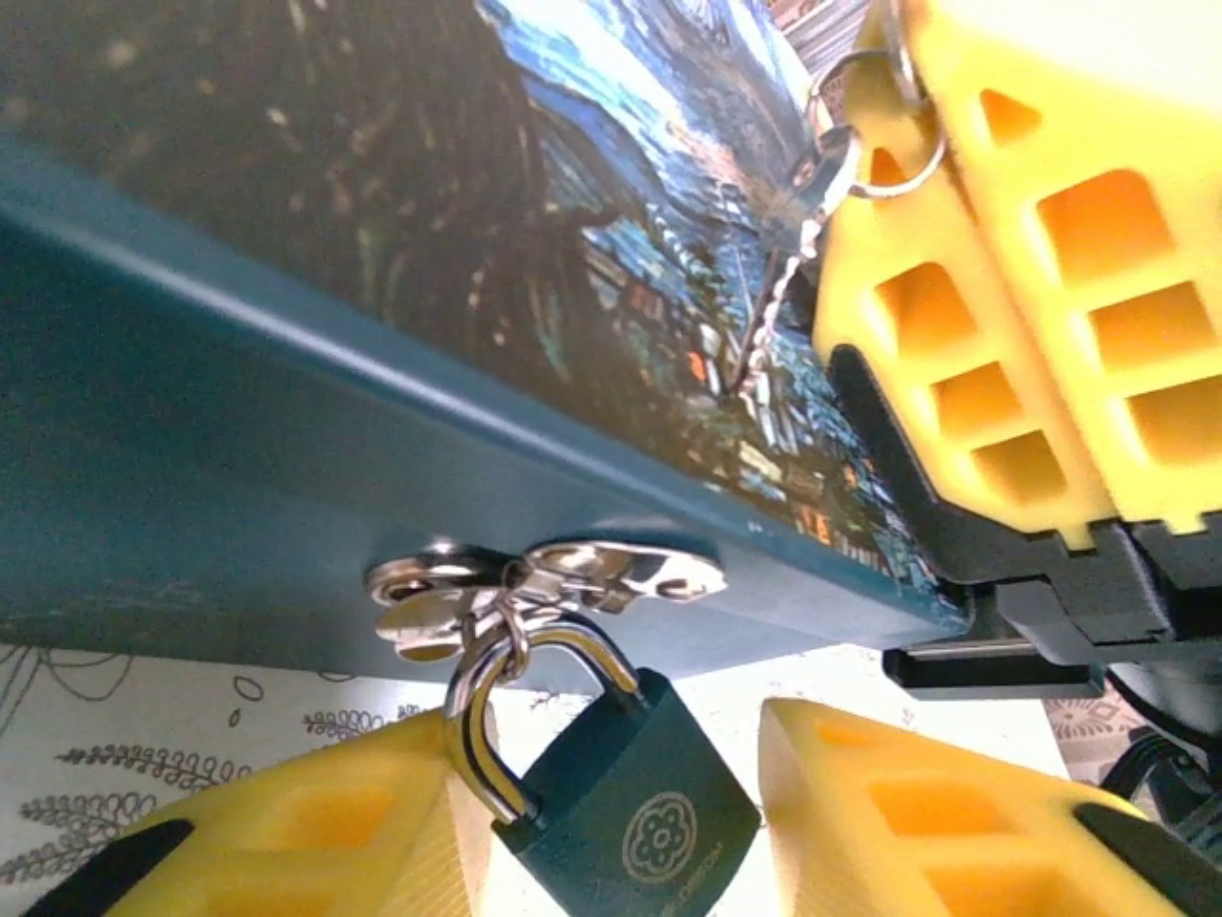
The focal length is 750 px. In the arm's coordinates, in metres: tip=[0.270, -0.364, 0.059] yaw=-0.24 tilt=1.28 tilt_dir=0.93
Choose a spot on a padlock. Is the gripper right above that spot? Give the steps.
Padlock: pixel (621, 810)
Spot straight below the gripper: (631, 732)
Gap right in the picture: about -0.009 m
Gap up in the picture: about -0.011 m
Picture right, in the arm's axes = (cos(yaw), sin(yaw)) = (cos(-0.24), sin(-0.24)) = (0.971, -0.238)
Picture up, in the arm's axes = (-sin(yaw), cos(yaw)) = (0.238, 0.971)
Move = gap right * picture right + gap up * picture up = -0.009 * (0.971, -0.238) + (-0.011) * (0.238, 0.971) = (-0.011, -0.009) m
Target = tip + move = (0.270, -0.364) + (-0.011, -0.009) = (0.259, -0.373) m
Distance to move = sqrt((-0.011)^2 + (-0.009)^2) = 0.014 m
Lined up (within 0.02 m)? 0.014 < 0.02, so yes
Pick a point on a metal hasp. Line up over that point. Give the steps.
Metal hasp: pixel (575, 574)
Spot straight below the gripper: (631, 732)
Gap right in the picture: about -0.033 m
Gap up in the picture: about 0.003 m
Picture right, in the arm's axes = (cos(yaw), sin(yaw)) = (cos(-0.24), sin(-0.24)) = (0.971, -0.238)
Picture up, in the arm's axes = (-sin(yaw), cos(yaw)) = (0.238, 0.971)
Move = gap right * picture right + gap up * picture up = -0.033 * (0.971, -0.238) + 0.003 * (0.238, 0.971) = (-0.031, 0.011) m
Target = tip + move = (0.270, -0.364) + (-0.031, 0.011) = (0.239, -0.353) m
Distance to move = sqrt((-0.031)^2 + 0.011^2) = 0.033 m
Lined up already (within 0.02 m)? 0.033 >= 0.02, so no
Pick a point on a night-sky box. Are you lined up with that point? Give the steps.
Night-sky box: pixel (287, 442)
Spot straight below the gripper: (631, 732)
Gap right in the picture: about -0.061 m
Gap up in the picture: about 0.001 m
Picture right, in the arm's axes = (cos(yaw), sin(yaw)) = (cos(-0.24), sin(-0.24)) = (0.971, -0.238)
Picture up, in the arm's axes = (-sin(yaw), cos(yaw)) = (0.238, 0.971)
Move = gap right * picture right + gap up * picture up = -0.061 * (0.971, -0.238) + 0.001 * (0.238, 0.971) = (-0.059, 0.015) m
Target = tip + move = (0.270, -0.364) + (-0.059, 0.015) = (0.211, -0.349) m
Distance to move = sqrt((-0.059)^2 + 0.015^2) = 0.061 m
Lined up (within 0.02 m)? 0.061 >= 0.02, so no
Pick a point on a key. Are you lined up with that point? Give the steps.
Key: pixel (787, 258)
Spot straight below the gripper: (631, 732)
Gap right in the picture: about -0.031 m, after correcting for the viewing angle (in raw pixels, the point is right of the landing spot)
Gap up in the picture: about 0.030 m
Picture right, in the arm's axes = (cos(yaw), sin(yaw)) = (cos(-0.24), sin(-0.24)) = (0.971, -0.238)
Picture up, in the arm's axes = (-sin(yaw), cos(yaw)) = (0.238, 0.971)
Move = gap right * picture right + gap up * picture up = -0.031 * (0.971, -0.238) + 0.030 * (0.238, 0.971) = (-0.023, 0.037) m
Target = tip + move = (0.270, -0.364) + (-0.023, 0.037) = (0.247, -0.327) m
Distance to move = sqrt((-0.023)^2 + 0.037^2) = 0.044 m
Lined up (within 0.02 m)? 0.044 >= 0.02, so no
